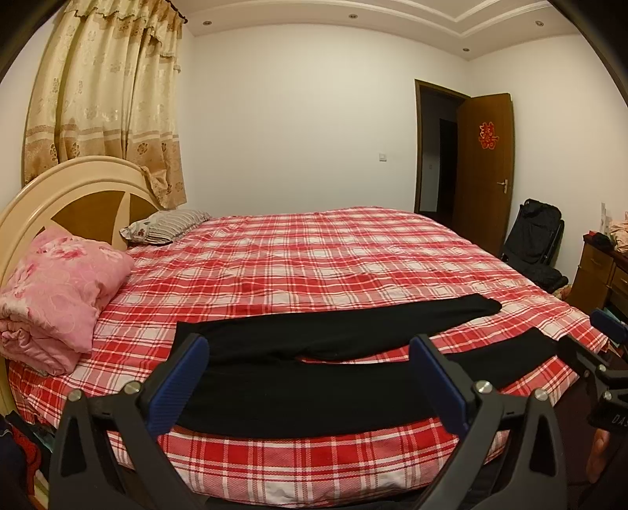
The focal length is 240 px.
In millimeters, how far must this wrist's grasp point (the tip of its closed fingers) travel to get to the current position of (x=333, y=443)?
283

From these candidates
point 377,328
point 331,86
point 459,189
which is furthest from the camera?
point 459,189

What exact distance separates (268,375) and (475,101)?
3.417m

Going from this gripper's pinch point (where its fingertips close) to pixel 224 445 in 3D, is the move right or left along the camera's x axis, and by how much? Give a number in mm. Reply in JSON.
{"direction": "left", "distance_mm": 127}

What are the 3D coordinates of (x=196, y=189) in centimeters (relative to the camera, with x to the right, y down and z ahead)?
(-118.2, -83.7, 228.2)

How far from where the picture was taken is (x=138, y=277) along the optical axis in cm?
75.9

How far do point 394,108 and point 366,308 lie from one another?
253.6cm

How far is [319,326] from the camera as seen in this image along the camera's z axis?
0.533m

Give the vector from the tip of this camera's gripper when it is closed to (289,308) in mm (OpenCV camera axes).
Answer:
(-44, 70, 477)

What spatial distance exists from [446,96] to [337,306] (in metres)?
3.319

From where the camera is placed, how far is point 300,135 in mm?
2186

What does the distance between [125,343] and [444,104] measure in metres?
5.032

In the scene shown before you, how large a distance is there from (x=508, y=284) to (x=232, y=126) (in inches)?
100.31

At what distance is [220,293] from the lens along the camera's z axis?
67.5 centimetres

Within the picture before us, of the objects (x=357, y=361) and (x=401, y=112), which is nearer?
(x=357, y=361)

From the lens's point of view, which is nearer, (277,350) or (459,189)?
(277,350)

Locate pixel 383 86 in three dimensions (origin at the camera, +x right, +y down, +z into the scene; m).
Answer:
(0.849, -1.990, 1.993)

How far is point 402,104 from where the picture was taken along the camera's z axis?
2.081m

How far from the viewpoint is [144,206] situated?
4.118 feet

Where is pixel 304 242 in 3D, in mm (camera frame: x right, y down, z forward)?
(-10, -111, 1068)

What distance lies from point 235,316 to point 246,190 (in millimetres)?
2055

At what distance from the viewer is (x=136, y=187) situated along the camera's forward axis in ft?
3.732

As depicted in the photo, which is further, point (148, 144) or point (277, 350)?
point (148, 144)

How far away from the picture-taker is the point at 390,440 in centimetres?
28.1

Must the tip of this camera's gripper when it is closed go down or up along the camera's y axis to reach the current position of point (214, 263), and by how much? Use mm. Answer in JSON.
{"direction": "up", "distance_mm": 51}

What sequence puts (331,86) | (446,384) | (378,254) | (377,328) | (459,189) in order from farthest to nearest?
(459,189) → (331,86) → (378,254) → (377,328) → (446,384)

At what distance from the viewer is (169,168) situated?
4.852ft
